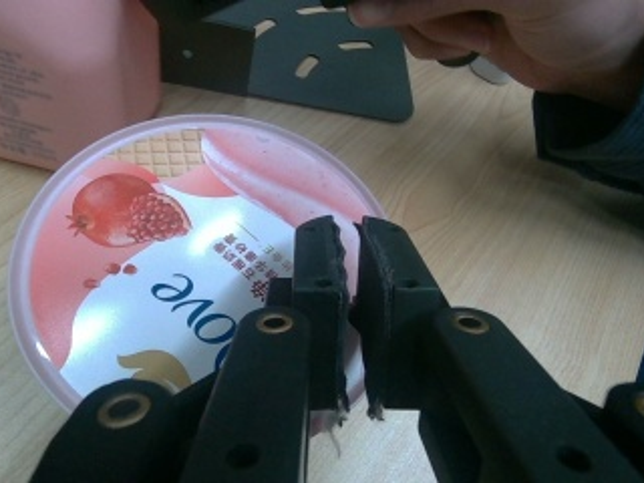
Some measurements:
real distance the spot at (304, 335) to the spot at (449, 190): 7.6 in
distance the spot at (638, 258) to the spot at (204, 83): 10.3 in
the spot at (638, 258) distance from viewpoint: 9.9 in
